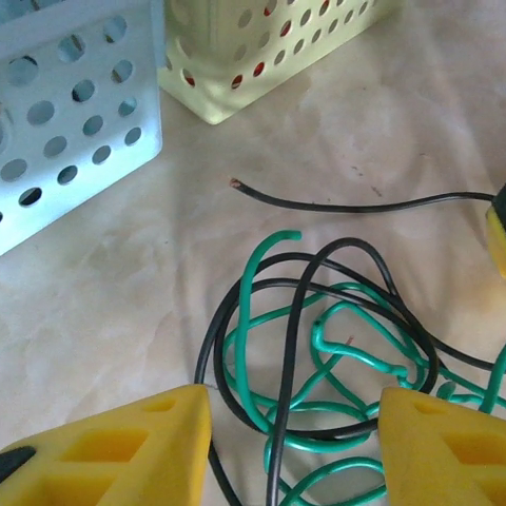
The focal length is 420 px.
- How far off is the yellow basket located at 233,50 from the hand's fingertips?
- 142 mm
